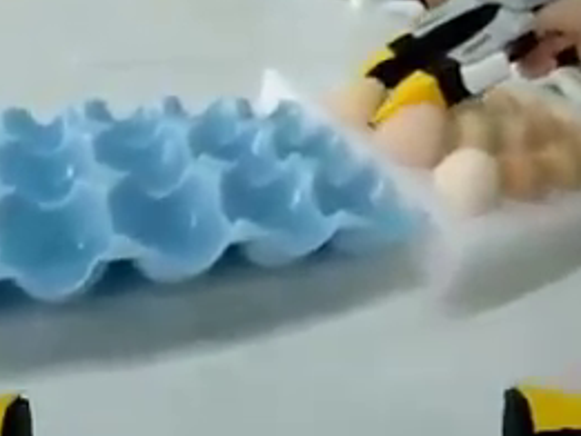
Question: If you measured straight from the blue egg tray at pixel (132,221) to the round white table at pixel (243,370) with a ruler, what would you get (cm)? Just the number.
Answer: 7.2

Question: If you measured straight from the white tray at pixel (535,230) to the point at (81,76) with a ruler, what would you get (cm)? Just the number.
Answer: 37.8

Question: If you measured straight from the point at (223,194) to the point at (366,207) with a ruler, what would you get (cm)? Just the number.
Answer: 7.0

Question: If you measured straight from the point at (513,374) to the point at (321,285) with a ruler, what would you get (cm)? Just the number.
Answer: 9.8

